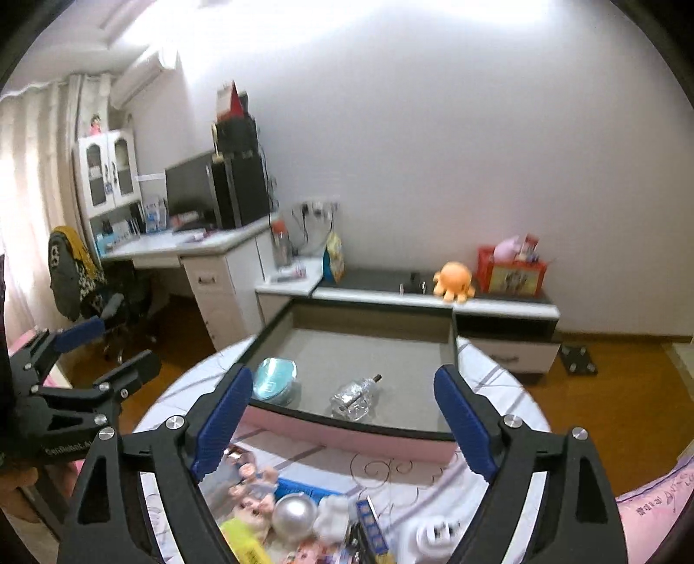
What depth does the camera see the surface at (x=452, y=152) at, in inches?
Roughly 41.9 inches.
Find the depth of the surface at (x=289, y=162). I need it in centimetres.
Roughly 131.7 centimetres.
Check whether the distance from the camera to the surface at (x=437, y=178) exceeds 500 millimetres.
Yes.
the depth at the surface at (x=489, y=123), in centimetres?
Roughly 92.6 centimetres.
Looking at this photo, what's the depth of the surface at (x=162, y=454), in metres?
Roughly 0.054 metres.
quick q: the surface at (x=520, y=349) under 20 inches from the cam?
No.
